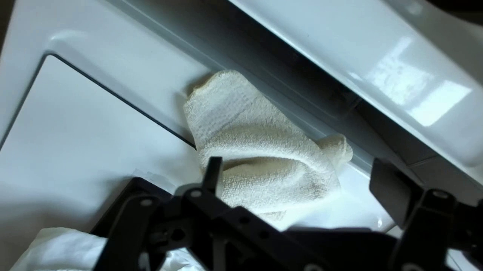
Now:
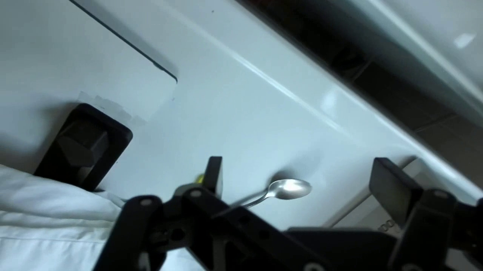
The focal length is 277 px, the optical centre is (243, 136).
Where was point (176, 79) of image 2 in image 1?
hidden
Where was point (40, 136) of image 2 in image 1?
[99, 200]
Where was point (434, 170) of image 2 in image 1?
hidden
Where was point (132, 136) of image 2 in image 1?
hidden
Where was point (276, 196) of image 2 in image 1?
hidden
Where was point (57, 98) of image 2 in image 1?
[116, 173]
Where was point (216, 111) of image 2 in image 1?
hidden
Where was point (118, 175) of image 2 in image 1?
hidden
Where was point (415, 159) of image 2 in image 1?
hidden
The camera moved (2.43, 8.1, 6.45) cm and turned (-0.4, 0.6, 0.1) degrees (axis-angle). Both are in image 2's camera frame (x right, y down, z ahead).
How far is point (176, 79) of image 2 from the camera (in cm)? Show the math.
Same point in image 1: hidden, so can't triangulate
Depth ≈ 26.8 cm
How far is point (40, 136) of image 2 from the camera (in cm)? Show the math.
Same point in image 1: (99, 200)
Lens distortion: small
Corrected for the turn = (99, 200) rotated by (0.4, -0.6, -0.1) degrees = (96, 199)
Shift in y = 199 − 136 = 63 px
Pixels from centre = 199 − 136 = 63 px
Depth = (focal length × move down − pixels from centre × move ahead) ÷ shift = (277 × 8.1 − 63 × 6.45) ÷ 63 = (2243.7 − 406.35) ÷ 63 = 1837.35 ÷ 63 = 29.2 cm
